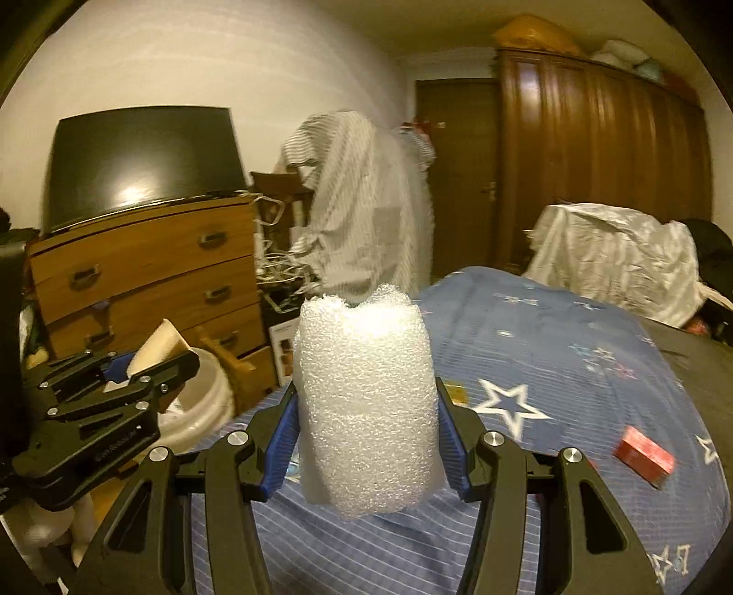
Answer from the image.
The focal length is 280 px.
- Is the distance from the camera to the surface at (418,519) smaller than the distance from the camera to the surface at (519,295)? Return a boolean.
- True
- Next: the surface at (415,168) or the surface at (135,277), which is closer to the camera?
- The surface at (135,277).
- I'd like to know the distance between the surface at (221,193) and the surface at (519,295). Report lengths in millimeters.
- About 1086 mm.
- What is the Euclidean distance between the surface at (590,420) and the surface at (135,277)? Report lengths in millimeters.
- About 1084 mm.
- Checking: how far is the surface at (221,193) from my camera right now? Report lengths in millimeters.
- About 795 mm.
